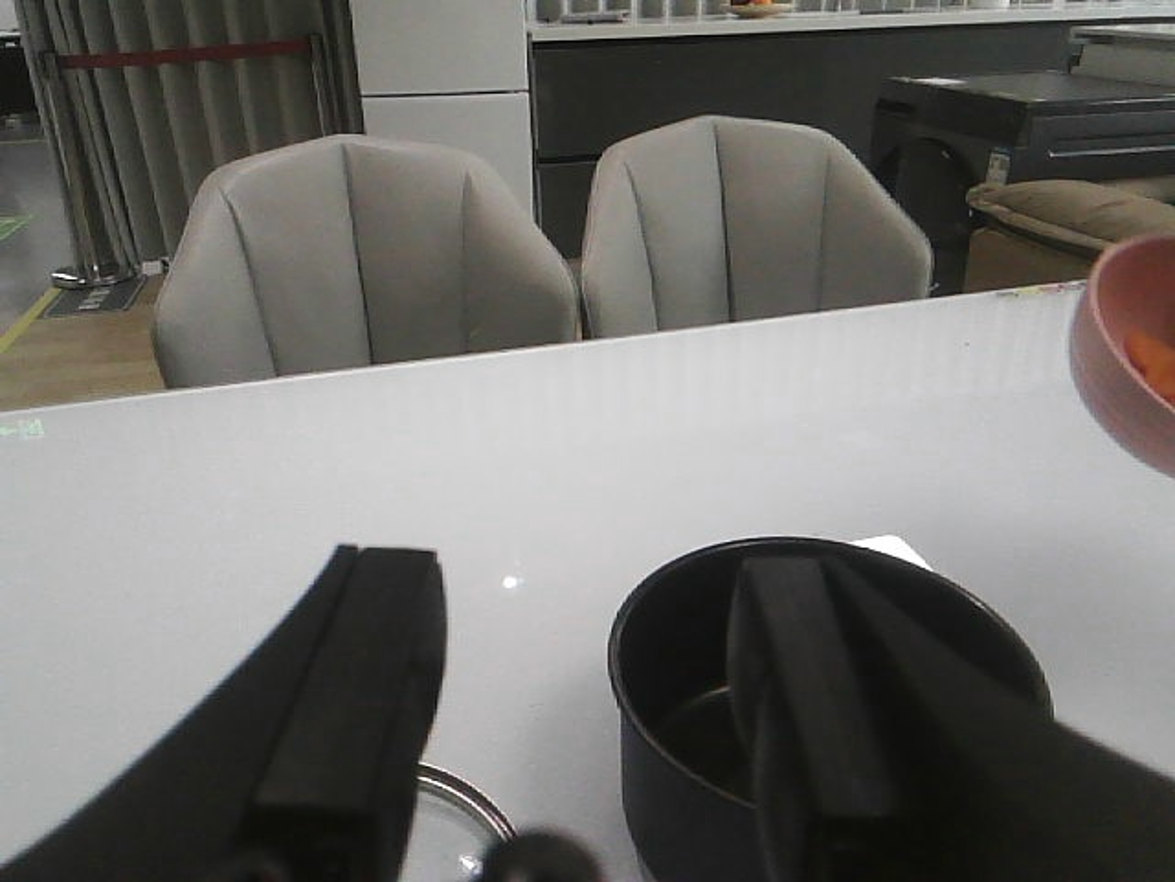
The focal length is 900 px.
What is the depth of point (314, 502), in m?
0.653
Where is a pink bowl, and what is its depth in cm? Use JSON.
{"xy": [1128, 298], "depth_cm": 42.1}
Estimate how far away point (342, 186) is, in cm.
112.3
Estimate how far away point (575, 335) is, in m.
1.113
